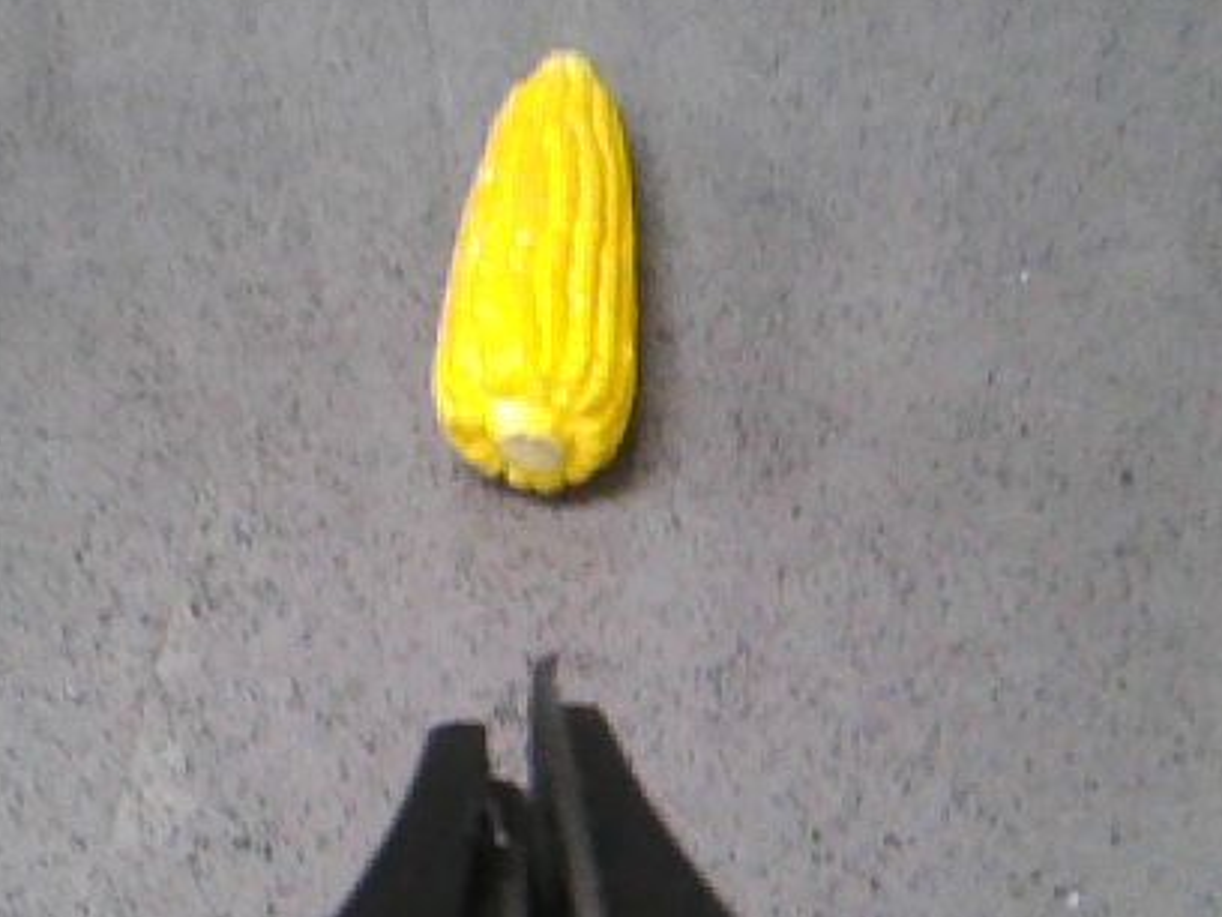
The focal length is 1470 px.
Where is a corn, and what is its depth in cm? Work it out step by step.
Pixel: (540, 298)
Edges: (450, 271), (633, 271)
Apparent size = 633 − 450 = 183 px
Physical size ≈ 4.9 cm
Distance from the camera = focal length × physical size ÷ apparent size = 1470 × 4.9 ÷ 183 = 39.4 cm
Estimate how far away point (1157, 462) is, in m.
0.380
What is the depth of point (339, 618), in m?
0.360
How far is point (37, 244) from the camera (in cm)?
47.3
